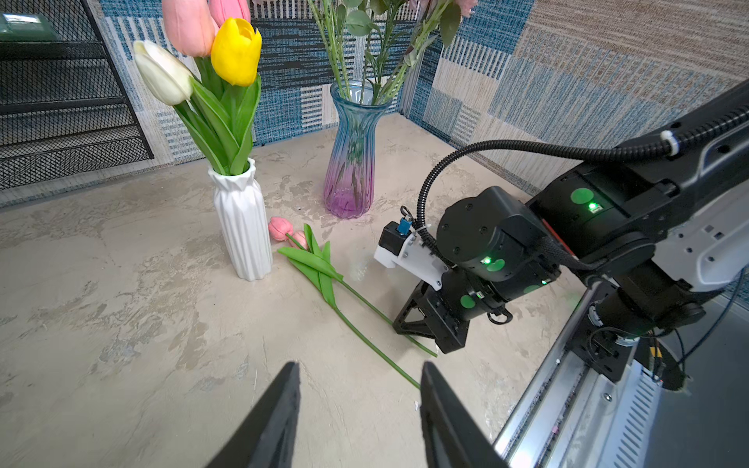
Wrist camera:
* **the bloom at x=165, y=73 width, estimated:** 1 inch.
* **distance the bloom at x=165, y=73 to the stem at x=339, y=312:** 13 inches.
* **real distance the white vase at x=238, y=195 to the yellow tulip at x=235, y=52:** 6 inches.
